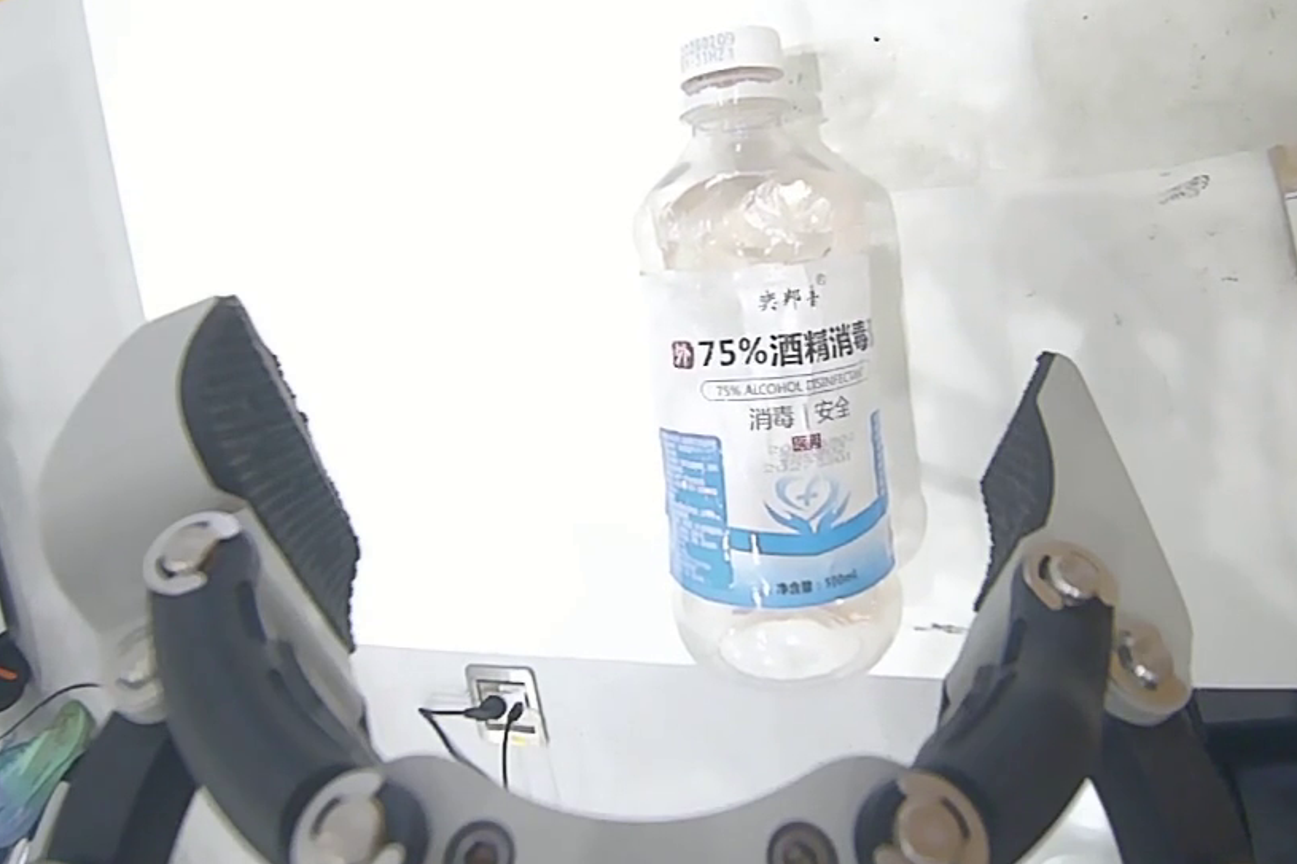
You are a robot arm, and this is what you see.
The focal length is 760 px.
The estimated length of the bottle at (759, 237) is 17.4 centimetres.
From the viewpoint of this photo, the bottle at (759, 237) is 19.1 centimetres away.
